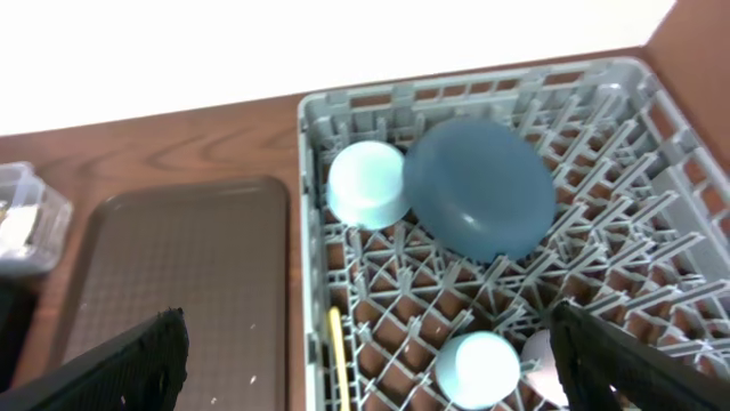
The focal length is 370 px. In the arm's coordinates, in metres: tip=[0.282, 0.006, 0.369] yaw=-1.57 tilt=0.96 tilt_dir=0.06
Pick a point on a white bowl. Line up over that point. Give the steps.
White bowl: at (366, 199)
Spot straight below the gripper: (388, 402)
Gap right in the picture ≈ -0.019 m
Gap up in the picture ≈ 0.211 m
Picture right, in the arm's axes = (cos(yaw), sin(yaw)) = (cos(-1.57), sin(-1.57)) = (0.001, -1.000)
Picture up, in the arm's axes = (-sin(yaw), cos(yaw)) = (1.000, 0.001)
Move = gap right × picture right + gap up × picture up = -0.019 × (0.001, -1.000) + 0.211 × (1.000, 0.001) = (0.211, 0.019) m
Target = tip + move = (0.282, 0.006) + (0.211, 0.019) = (0.493, 0.025) m
Distance to move = √(0.211² + 0.019²) = 0.212 m
Lined up before the move (within 0.02 m)? 0.212 ≥ 0.02, so no
